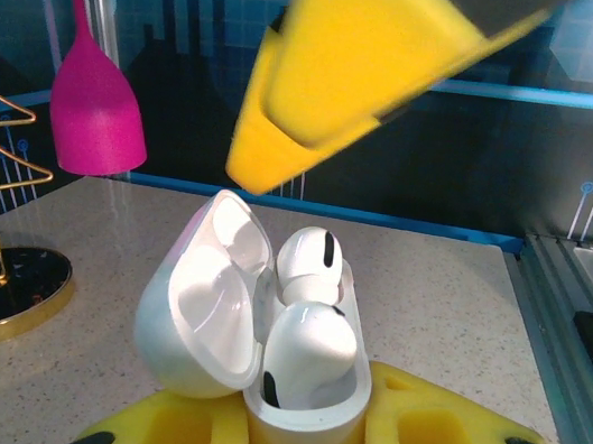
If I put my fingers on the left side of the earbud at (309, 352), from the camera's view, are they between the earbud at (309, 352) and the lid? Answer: Yes
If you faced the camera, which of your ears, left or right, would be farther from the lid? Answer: Left
